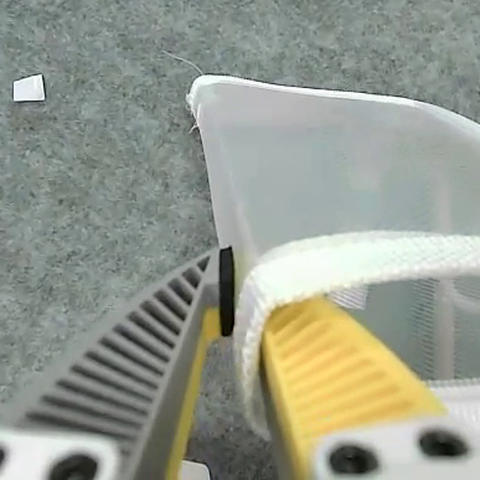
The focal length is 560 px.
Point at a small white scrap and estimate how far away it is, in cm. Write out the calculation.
Location: (29, 88)
Edges: (13, 89), (44, 87)
Size in the image = sqrt((44 - 13)^2 + (89 - 87)^2) = 31 px
Real size ≈ 1.5 cm
Distance from the camera = focal length * real size / size in the image = 560 * 1.5 / 31 = 27.1 cm
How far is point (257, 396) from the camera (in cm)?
11.5
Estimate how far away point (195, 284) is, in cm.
12.6
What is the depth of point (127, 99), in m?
0.283
